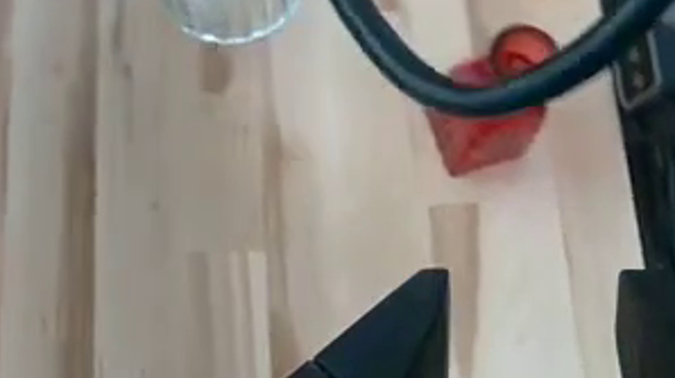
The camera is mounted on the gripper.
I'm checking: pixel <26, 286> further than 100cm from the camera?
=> Nope
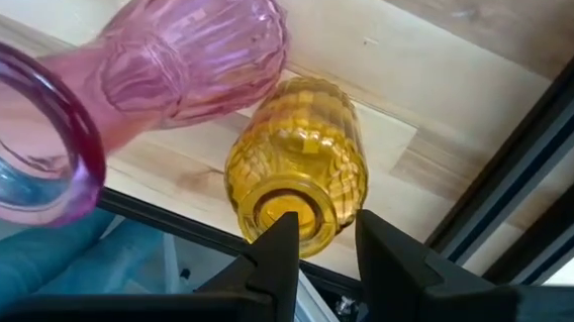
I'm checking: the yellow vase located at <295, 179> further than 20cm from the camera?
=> Nope
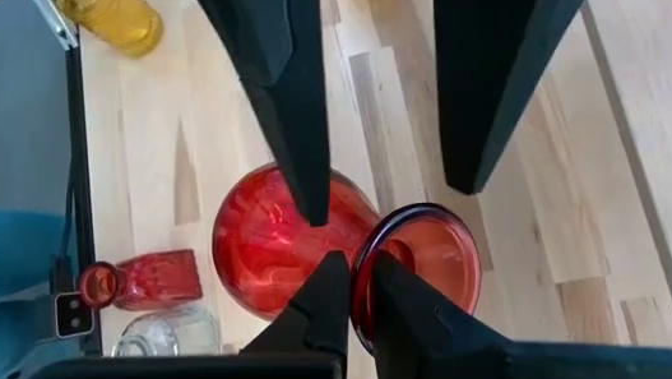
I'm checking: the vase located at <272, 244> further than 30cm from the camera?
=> Nope
